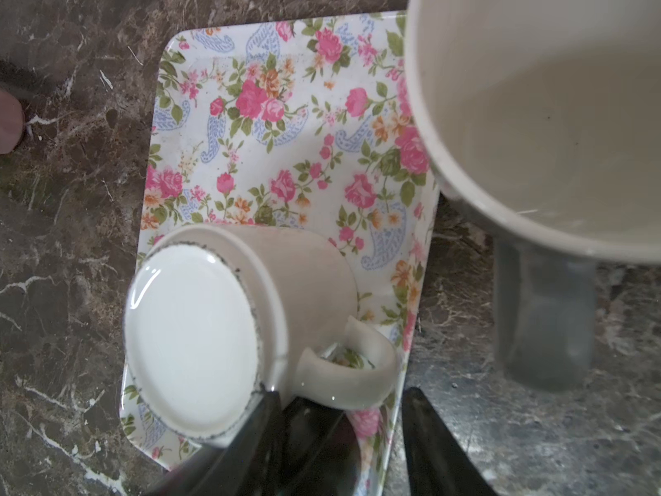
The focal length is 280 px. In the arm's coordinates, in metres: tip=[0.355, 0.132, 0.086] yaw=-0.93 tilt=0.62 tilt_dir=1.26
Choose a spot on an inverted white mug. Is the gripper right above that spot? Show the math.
Inverted white mug: at (192, 339)
Going straight down, the gripper lands at: (345, 398)
Gap right in the picture ≈ -0.053 m
Gap up in the picture ≈ 0.019 m
Picture right, in the arm's axes = (cos(yaw), sin(yaw)) = (cos(-0.93), sin(-0.93)) = (0.598, -0.802)
Picture up, in the arm's axes = (-sin(yaw), cos(yaw)) = (0.802, 0.598)
Move = gap right × picture right + gap up × picture up = -0.053 × (0.598, -0.802) + 0.019 × (0.802, 0.598) = (-0.016, 0.054) m
Target = tip + move = (0.355, 0.132) + (-0.016, 0.054) = (0.339, 0.186) m
Length of the move = √((-0.016)² + 0.054²) = 0.056 m
Lined up (within 0.02 m)? 0.056 ≥ 0.02, so no
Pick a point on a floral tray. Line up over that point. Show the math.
Floral tray: at (248, 141)
Going straight down, the gripper lands at: (345, 398)
Gap right in the picture ≈ -0.097 m
Gap up in the picture ≈ 0.121 m
Picture right, in the arm's axes = (cos(yaw), sin(yaw)) = (cos(-0.93), sin(-0.93)) = (0.598, -0.802)
Picture up, in the arm's axes = (-sin(yaw), cos(yaw)) = (0.802, 0.598)
Move = gap right × picture right + gap up × picture up = -0.097 × (0.598, -0.802) + 0.121 × (0.802, 0.598) = (0.039, 0.150) m
Target = tip + move = (0.355, 0.132) + (0.039, 0.150) = (0.394, 0.282) m
Length of the move = √(0.039² + 0.150²) = 0.155 m
Already lined up (within 0.02 m)? 0.155 ≥ 0.02, so no
